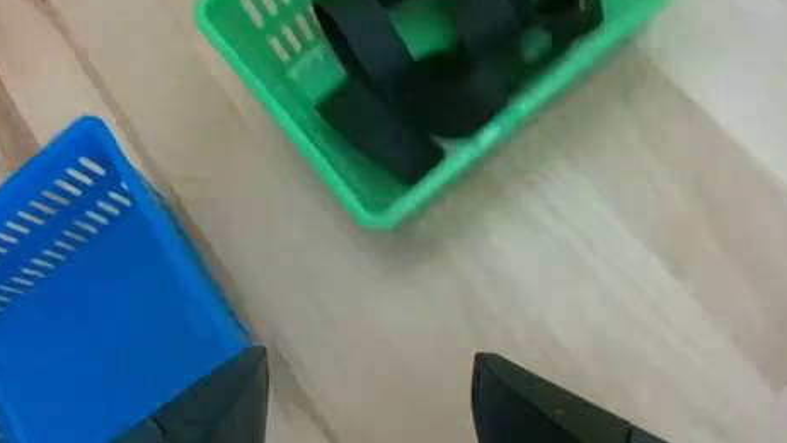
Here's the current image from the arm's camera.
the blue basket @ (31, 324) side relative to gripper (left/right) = left
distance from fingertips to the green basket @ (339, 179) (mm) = 84
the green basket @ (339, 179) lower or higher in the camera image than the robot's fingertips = higher
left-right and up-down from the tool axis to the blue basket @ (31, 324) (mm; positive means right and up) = [-151, -59]
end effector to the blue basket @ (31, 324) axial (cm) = 14.4
